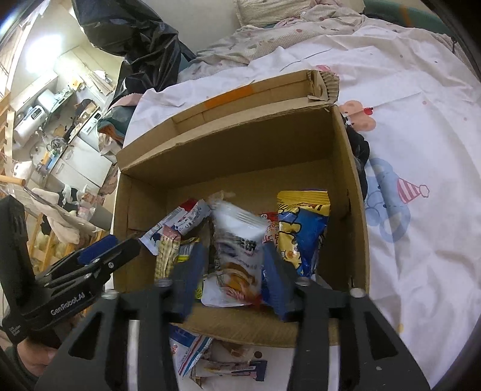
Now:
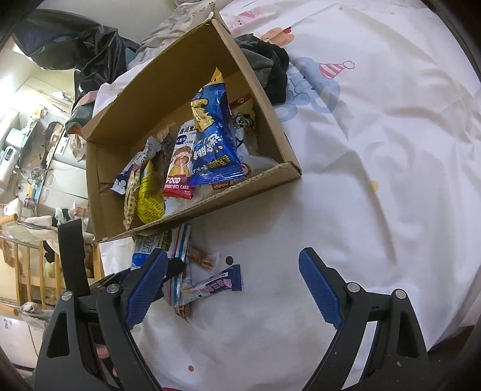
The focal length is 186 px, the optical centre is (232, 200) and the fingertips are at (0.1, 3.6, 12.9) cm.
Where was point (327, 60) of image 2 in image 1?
[406, 175]
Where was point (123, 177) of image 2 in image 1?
[158, 235]
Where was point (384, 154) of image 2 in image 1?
[419, 300]
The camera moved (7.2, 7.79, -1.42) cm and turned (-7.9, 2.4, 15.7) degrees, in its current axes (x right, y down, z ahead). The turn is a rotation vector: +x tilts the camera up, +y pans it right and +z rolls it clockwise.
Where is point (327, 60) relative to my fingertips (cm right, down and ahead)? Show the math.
In image 1: (406, 175)
Lens distortion: too large to triangulate
Depth by eye ≈ 17.5 cm
Right of the camera ≈ 13.1 cm
Down from the camera ≈ -19.3 cm
Offset = (right, down, depth) − fingertips = (13.1, -19.3, 17.5) − (0.1, 3.6, 12.9) = (13.0, -22.9, 4.6) cm
If I closed now, would that point be between the fingertips? no
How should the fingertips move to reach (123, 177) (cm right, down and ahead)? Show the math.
In image 1: (158, 235)
Lens distortion: too large to triangulate
Depth by eye ≈ 24.0 cm
Right of the camera ≈ -16.3 cm
Down from the camera ≈ -3.5 cm
Offset = (right, down, depth) − fingertips = (-16.3, -3.5, 24.0) − (0.1, 3.6, 12.9) = (-16.4, -7.1, 11.1) cm
If I closed now, would that point be between the fingertips? no
